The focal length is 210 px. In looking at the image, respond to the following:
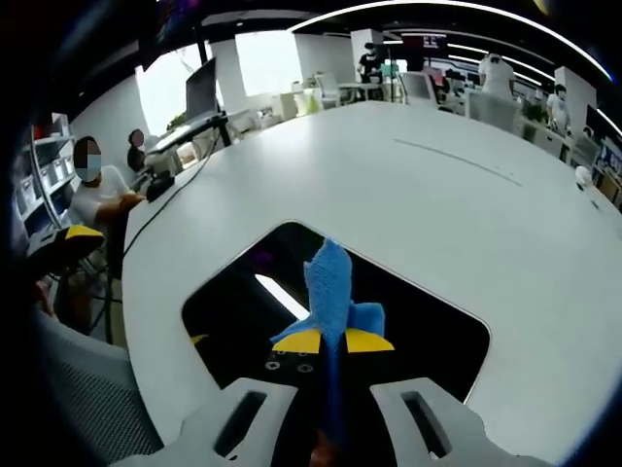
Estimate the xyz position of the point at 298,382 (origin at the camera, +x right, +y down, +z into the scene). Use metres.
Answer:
(-0.009, 0.052, 0.060)

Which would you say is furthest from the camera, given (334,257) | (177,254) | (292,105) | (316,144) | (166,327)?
(292,105)

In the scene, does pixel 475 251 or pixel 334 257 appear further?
pixel 475 251

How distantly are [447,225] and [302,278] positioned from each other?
0.162m

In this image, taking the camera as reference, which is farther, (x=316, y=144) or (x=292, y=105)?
(x=292, y=105)

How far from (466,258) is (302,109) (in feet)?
14.757

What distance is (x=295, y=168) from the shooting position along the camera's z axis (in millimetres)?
335

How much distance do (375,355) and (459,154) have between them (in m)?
0.423

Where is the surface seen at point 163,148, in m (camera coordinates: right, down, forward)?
(-0.518, -0.291, 0.463)

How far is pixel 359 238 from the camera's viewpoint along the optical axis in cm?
19.9

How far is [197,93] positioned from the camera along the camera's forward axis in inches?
22.05

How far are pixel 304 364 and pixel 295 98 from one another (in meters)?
4.722

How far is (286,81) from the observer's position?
12.514 ft

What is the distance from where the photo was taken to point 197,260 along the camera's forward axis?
20.8 cm

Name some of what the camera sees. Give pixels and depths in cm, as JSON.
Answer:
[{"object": "blue cleaning cloth", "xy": [335, 287], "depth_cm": 11.2}]

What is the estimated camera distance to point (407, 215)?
0.215m

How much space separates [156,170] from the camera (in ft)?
5.163

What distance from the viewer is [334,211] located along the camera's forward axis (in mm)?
234
